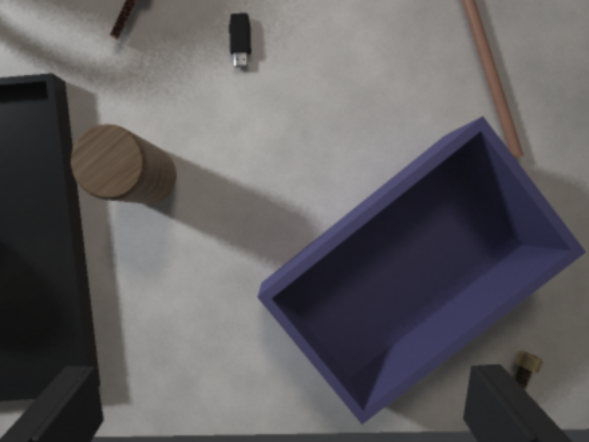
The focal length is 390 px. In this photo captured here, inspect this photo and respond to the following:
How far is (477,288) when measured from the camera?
0.21 metres

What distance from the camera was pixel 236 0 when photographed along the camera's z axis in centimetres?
22.2

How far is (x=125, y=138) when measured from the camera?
16.9 cm

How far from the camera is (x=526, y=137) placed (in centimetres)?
22.8

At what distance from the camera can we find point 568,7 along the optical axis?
228mm

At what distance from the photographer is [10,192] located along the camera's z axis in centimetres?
21.5

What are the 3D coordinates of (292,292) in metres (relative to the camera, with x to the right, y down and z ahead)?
(-0.001, 0.042, 0.221)

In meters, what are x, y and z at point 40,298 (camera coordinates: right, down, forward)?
(-0.147, 0.045, 0.216)

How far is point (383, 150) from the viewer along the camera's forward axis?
22.5 centimetres

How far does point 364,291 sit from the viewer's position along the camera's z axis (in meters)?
0.22
